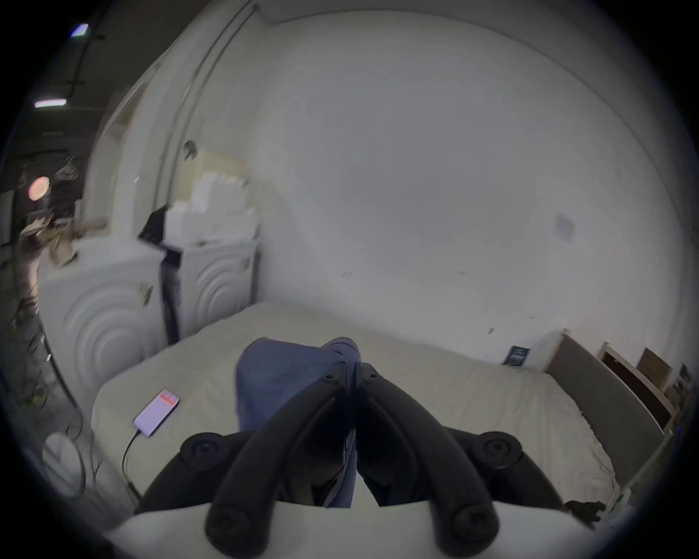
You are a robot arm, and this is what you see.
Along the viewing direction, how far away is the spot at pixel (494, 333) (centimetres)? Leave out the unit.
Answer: 107.3
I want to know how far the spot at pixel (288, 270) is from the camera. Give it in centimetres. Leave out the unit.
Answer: 134.9
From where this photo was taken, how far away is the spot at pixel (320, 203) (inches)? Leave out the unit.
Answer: 47.3
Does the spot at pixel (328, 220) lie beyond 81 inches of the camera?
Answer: no
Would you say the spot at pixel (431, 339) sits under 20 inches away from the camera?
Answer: no
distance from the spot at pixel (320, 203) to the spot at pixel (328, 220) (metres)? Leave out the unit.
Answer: 0.124
